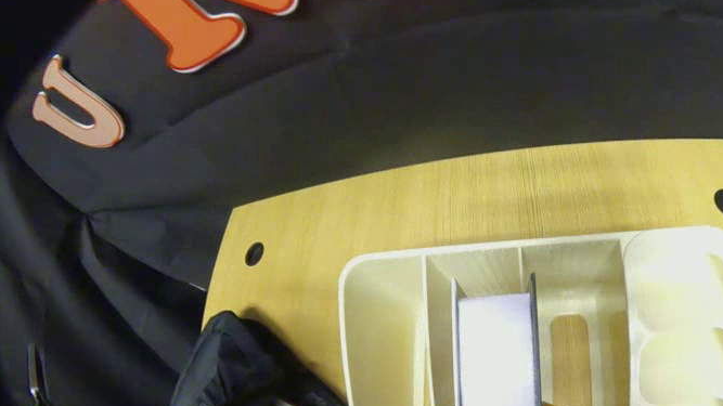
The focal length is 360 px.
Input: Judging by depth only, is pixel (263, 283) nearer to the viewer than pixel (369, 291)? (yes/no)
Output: No
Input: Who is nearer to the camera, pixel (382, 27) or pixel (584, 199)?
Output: pixel (382, 27)
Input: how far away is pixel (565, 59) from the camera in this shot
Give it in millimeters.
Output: 293
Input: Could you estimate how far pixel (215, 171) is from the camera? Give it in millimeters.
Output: 621
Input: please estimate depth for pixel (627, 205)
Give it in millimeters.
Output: 389
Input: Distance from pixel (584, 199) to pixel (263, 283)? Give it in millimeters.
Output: 579
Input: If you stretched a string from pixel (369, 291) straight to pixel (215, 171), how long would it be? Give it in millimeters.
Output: 435
